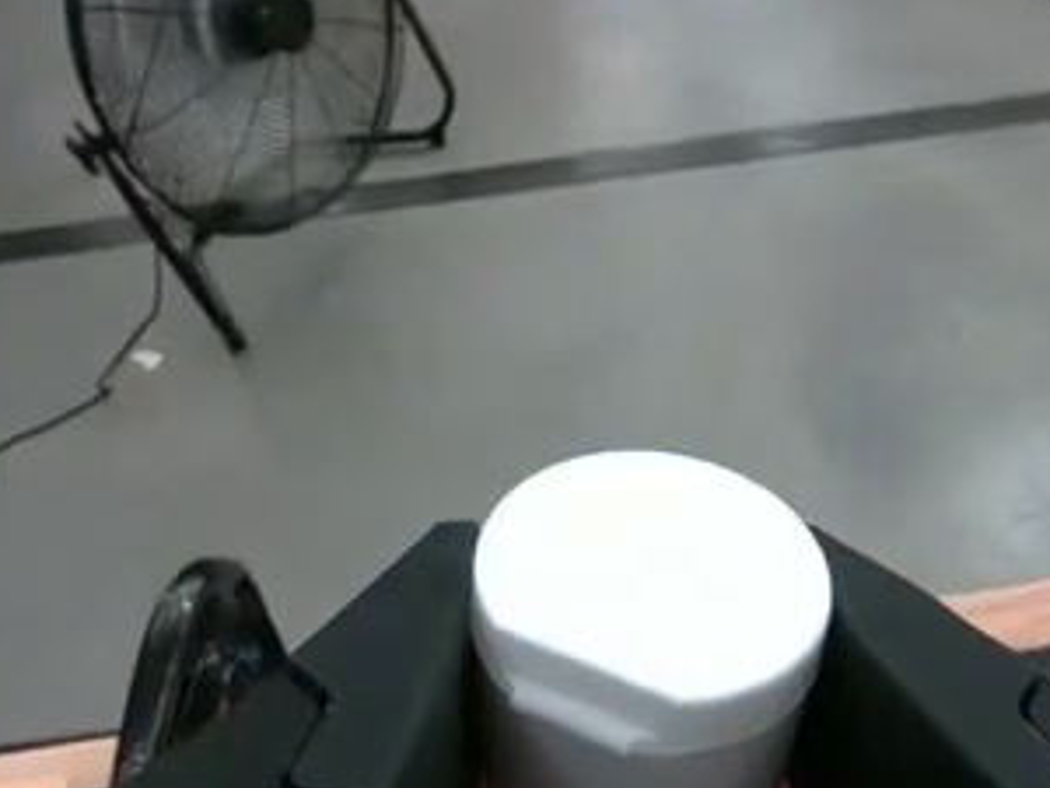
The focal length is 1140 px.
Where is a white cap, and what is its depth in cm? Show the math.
Location: (649, 614)
Endpoints: (477, 602), (827, 602)
Apparent size = 827 - 477 = 350 px
True size ≈ 2.7 cm
Depth = focal length × true size / apparent size = 1140 × 2.7 / 350 = 8.8 cm
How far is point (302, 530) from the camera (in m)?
1.350
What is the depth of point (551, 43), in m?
2.019
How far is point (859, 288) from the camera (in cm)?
157.5
